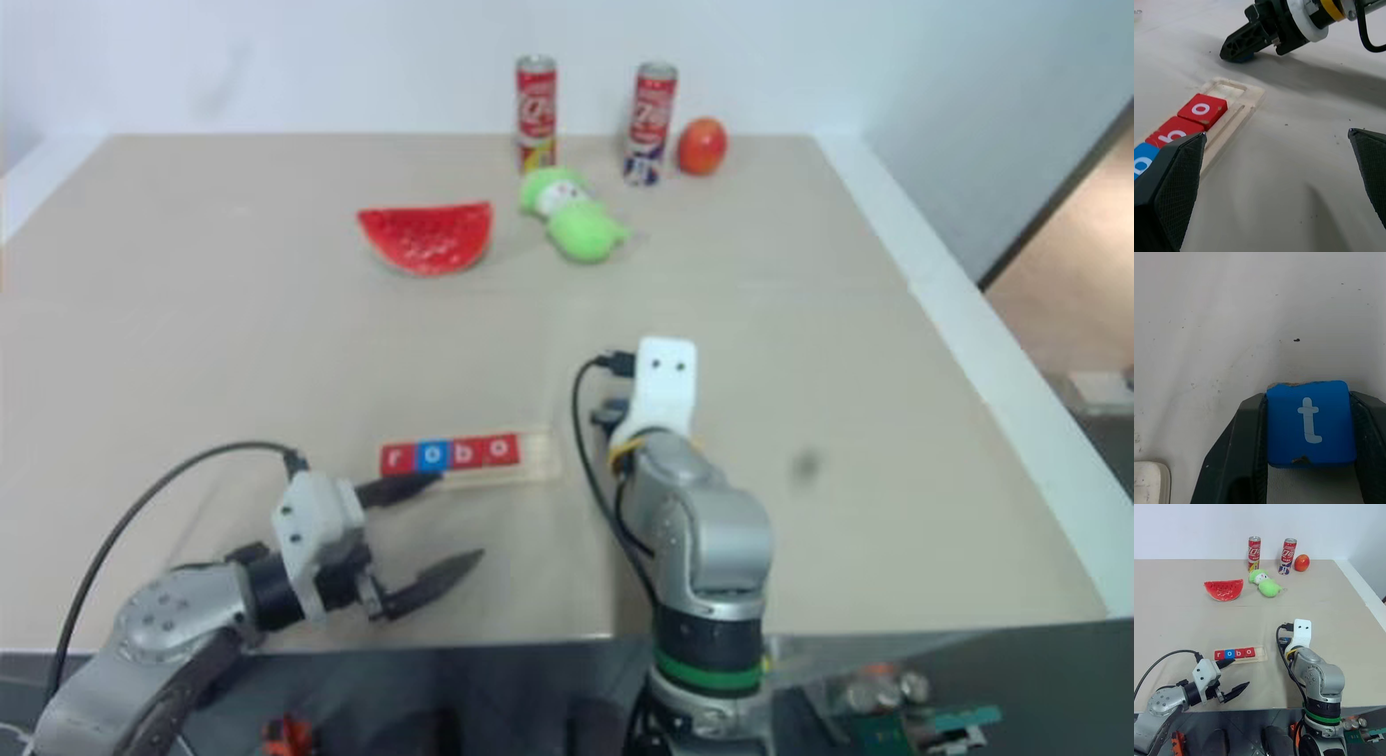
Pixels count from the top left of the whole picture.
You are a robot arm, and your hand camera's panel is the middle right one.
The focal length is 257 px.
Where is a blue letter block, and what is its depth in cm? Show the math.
Position in the image: (1310, 423)
Endpoints: (1309, 383), (1312, 466)
Apparent size = sqrt((1312 - 1309)**2 + (466 - 383)**2) = 83 px
Real size ~ 2.8 cm
Distance from the camera = focal length * real size / apparent size = 257 * 2.8 / 83 = 8.7 cm
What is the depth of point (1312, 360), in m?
0.108
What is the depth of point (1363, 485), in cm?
7.7
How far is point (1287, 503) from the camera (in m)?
0.086
